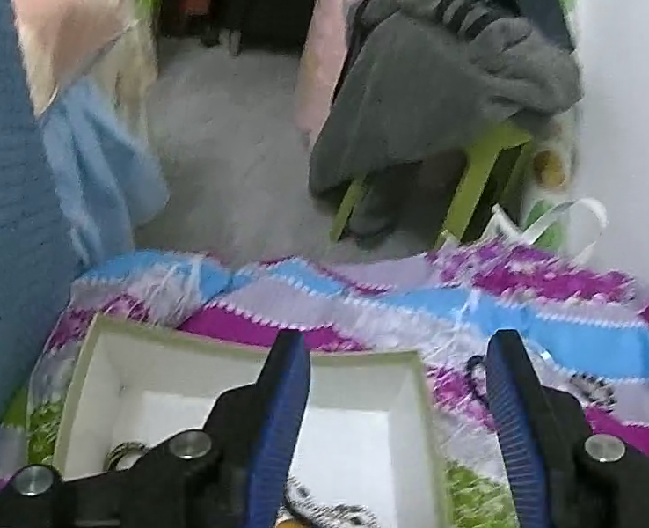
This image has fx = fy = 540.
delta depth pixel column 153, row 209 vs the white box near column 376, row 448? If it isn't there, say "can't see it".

27.3 cm

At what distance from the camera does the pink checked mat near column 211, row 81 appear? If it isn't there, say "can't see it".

can't see it

